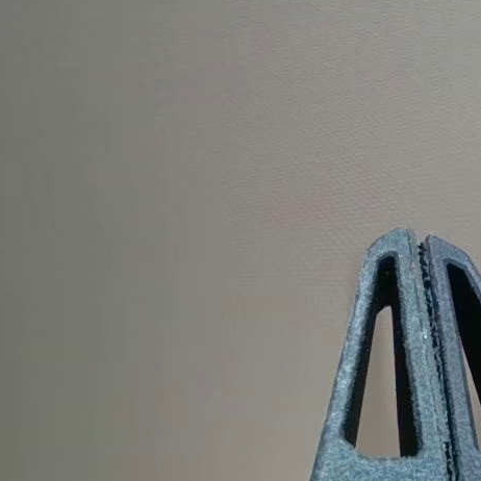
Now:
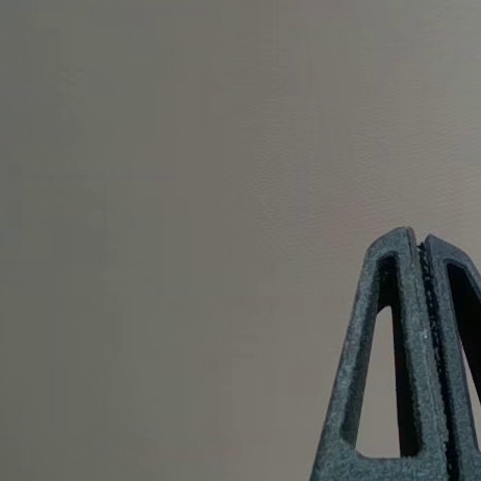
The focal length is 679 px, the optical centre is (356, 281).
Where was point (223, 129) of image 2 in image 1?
out of view
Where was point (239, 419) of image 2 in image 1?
[49, 434]
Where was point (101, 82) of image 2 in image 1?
out of view
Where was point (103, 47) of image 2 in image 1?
out of view
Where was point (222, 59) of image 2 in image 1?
out of view
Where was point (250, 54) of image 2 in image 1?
out of view
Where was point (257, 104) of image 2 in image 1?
out of view
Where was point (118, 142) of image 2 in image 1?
out of view
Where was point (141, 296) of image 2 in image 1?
out of view
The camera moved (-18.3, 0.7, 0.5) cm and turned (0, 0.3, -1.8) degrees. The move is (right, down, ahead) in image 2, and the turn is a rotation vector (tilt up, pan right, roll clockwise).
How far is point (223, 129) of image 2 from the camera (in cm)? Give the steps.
Match in image 1: out of view, so can't triangulate
Estimated depth ≈ 45.7 cm
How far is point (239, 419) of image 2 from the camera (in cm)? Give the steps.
Match in image 1: (49, 434)
Lens distortion: small
Without the rotation = (49, 434) rotated by (0, -0.3, 1.8) degrees = (40, 425)
Shift in x = 40 − 239 = -199 px
Pixels from centre = 40 − 356 = -316 px
Depth = (focal length × move right − pixels from centre × move ahead) ÷ shift = (679 × (-18.3) − (-316) × 0.5) ÷ (-199) = (-12425.7 − (-158)) ÷ (-199) = -12267.7 ÷ (-199) = 61.6 cm
